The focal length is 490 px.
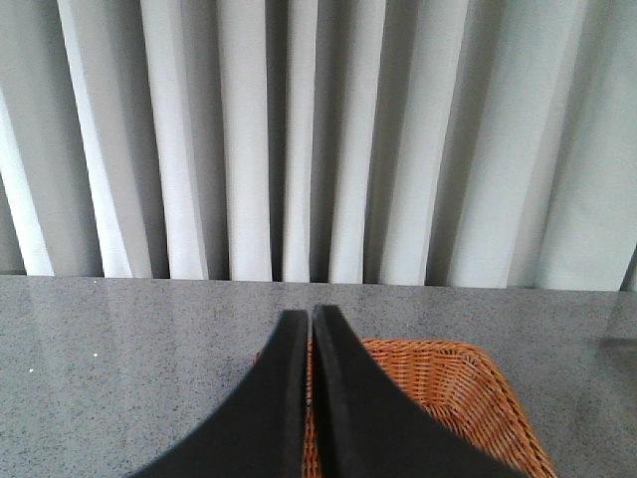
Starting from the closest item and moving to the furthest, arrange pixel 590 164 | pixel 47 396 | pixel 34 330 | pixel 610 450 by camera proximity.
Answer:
1. pixel 610 450
2. pixel 47 396
3. pixel 34 330
4. pixel 590 164

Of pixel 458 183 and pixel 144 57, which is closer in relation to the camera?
pixel 144 57

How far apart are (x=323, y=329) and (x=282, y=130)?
58.5cm

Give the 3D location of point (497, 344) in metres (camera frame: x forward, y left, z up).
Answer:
(0.625, -0.227, -0.162)

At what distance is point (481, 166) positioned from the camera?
2.188ft

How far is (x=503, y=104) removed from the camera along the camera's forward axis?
617 millimetres

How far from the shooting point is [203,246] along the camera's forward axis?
0.71 metres

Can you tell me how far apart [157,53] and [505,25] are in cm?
41.6

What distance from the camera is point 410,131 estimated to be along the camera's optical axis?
2.087 feet

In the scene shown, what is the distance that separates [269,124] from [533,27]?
0.34m

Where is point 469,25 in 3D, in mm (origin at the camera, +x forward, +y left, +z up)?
(595, -182, 232)

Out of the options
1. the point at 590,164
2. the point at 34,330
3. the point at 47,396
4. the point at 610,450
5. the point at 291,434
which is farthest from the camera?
the point at 590,164

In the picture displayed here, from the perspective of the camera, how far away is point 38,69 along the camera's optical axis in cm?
61.0

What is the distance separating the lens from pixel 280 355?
90mm

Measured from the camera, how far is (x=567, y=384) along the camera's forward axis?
1.858ft

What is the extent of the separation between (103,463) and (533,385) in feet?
1.50

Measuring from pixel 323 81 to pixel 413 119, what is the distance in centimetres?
12.6

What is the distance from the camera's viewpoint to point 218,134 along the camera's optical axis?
2.201 ft

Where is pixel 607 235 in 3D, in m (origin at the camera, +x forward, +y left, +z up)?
(0.703, -0.412, -0.026)

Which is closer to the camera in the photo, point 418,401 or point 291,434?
point 291,434

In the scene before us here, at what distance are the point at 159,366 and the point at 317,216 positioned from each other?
0.29 m

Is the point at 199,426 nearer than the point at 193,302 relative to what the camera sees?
Yes

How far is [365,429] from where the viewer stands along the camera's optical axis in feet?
0.22
